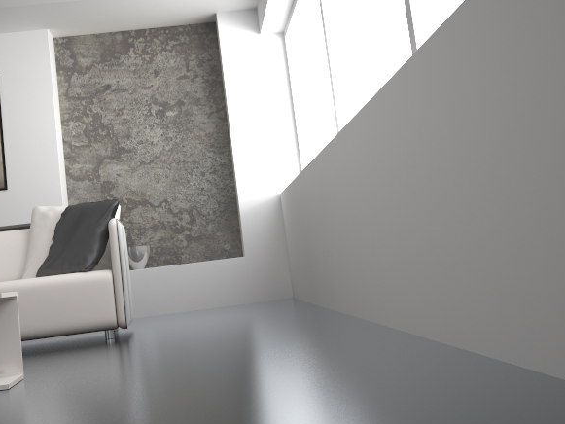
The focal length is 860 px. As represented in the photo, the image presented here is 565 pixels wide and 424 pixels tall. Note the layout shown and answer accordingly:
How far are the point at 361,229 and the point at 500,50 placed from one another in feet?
6.41

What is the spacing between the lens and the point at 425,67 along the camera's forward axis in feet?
8.03

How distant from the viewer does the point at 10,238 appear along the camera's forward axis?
530 centimetres

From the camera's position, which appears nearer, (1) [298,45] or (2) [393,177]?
(2) [393,177]

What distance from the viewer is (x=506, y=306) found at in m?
2.05

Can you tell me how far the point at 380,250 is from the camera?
11.2 feet

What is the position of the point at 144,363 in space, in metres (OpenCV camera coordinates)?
(-0.51, 0.55, 3.19)

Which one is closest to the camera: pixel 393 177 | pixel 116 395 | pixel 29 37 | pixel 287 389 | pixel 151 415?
pixel 151 415

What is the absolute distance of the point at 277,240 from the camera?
23.7ft

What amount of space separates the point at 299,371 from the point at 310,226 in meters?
3.10

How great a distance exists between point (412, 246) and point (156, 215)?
479 centimetres

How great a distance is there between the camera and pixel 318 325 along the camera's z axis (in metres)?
3.96

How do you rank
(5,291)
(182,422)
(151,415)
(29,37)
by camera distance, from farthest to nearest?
(29,37)
(5,291)
(151,415)
(182,422)

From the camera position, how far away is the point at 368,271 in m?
3.73

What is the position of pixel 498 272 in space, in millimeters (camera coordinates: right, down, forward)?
(515, 143, 2073)

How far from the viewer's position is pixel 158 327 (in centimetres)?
538

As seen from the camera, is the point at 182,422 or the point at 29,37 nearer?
the point at 182,422

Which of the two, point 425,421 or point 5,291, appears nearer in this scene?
point 425,421

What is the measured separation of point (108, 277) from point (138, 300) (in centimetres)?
238

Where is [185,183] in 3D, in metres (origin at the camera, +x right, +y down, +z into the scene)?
(-0.85, -0.25, 7.46)

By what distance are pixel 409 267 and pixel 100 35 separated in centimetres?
527

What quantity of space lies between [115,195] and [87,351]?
3432mm

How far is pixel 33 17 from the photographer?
22.3 ft
